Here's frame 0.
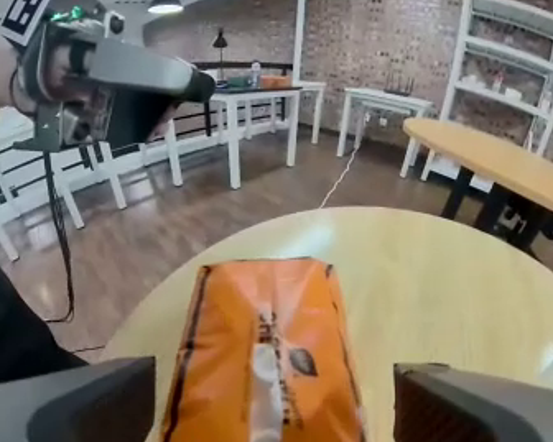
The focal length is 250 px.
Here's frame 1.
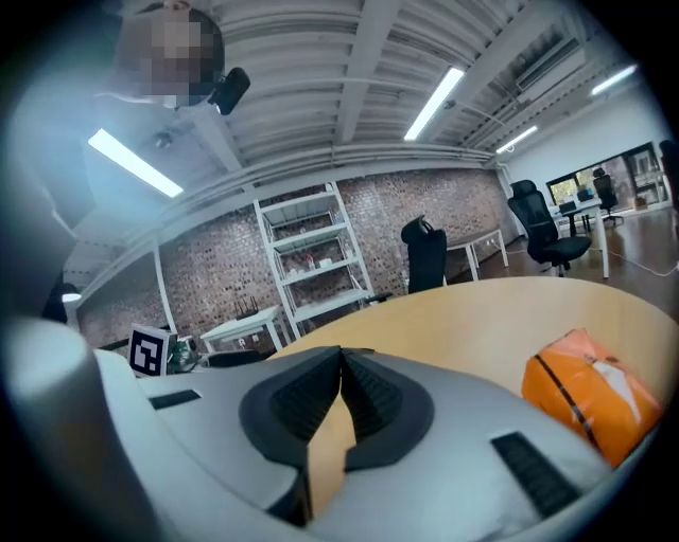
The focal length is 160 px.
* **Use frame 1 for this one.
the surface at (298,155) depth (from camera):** 186.3 cm
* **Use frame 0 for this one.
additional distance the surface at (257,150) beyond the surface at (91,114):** 260.1 cm
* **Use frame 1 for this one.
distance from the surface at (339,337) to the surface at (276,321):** 193.3 cm
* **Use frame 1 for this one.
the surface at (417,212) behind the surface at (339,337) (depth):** 218.9 cm
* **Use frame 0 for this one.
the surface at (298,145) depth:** 299.9 cm
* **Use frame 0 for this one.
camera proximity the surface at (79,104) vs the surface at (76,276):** the surface at (79,104)
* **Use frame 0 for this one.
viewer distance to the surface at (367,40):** 268.9 cm
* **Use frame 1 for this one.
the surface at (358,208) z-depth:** 253.0 cm
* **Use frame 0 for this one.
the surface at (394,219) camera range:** 34.1 cm
